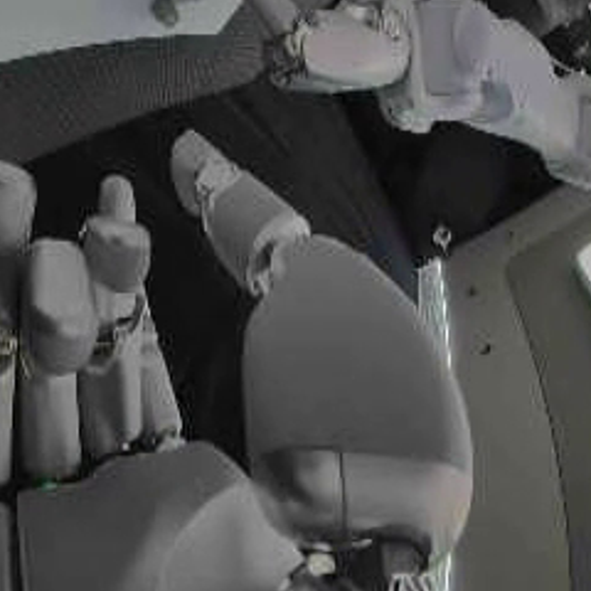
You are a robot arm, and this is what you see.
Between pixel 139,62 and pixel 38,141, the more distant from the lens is pixel 139,62.
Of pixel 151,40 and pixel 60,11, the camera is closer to pixel 60,11.
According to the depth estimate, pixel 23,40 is 126 millimetres from the camera.
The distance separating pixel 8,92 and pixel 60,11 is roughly 72 millimetres.
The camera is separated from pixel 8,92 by 155 millimetres.
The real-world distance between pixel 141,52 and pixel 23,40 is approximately 164 millimetres.
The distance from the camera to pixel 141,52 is 272 millimetres.
